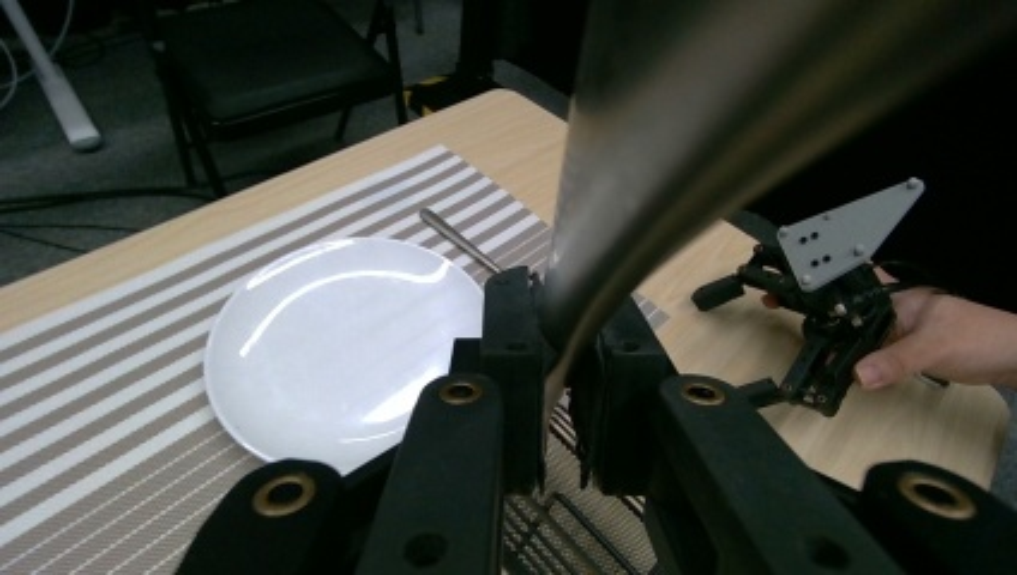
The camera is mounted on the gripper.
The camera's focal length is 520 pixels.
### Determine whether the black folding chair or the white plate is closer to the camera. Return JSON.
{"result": "white plate"}

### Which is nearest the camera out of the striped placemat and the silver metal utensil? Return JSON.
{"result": "striped placemat"}

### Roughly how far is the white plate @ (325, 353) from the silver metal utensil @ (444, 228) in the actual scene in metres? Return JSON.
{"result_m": 0.158}

